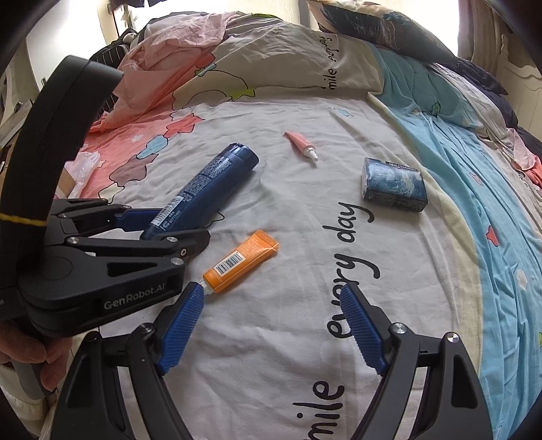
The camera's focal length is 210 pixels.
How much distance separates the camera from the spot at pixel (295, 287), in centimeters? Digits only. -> 13.6
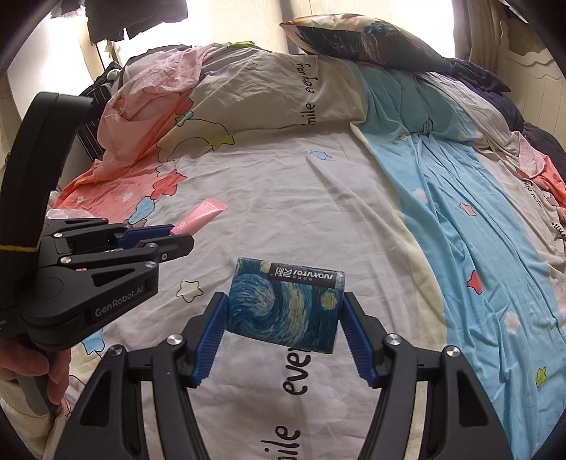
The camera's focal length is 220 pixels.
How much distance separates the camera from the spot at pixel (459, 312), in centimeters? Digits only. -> 14.4
